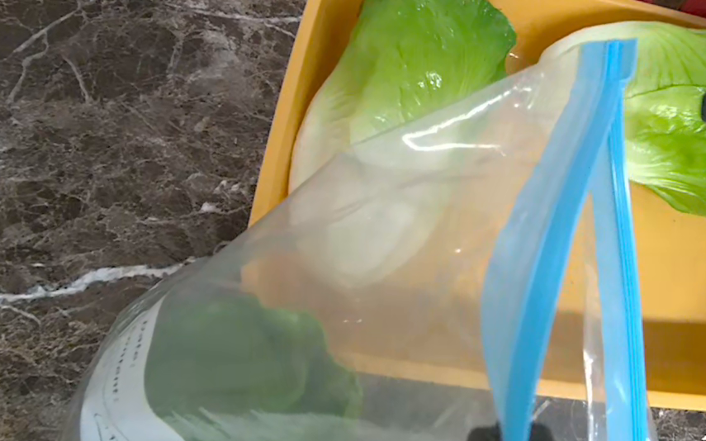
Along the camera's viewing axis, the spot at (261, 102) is 42 cm out.
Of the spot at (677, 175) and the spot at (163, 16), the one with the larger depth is the spot at (163, 16).
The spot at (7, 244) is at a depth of 40 cm.
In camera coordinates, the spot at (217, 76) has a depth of 42 cm.
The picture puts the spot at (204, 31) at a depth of 43 cm.
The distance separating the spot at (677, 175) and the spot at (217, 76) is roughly 32 cm.
